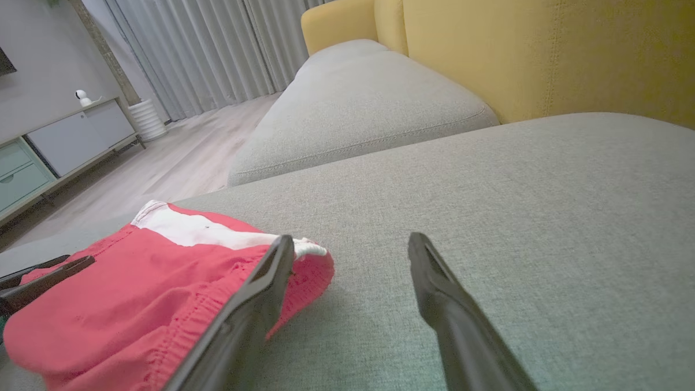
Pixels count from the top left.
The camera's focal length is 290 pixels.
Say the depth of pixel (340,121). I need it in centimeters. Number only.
58.9

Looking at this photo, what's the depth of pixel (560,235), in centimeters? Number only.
17.7

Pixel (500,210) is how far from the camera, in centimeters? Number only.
21.0

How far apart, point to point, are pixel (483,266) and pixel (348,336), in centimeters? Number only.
9.1

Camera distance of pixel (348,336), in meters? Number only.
0.150

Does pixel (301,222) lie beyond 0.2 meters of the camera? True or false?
true

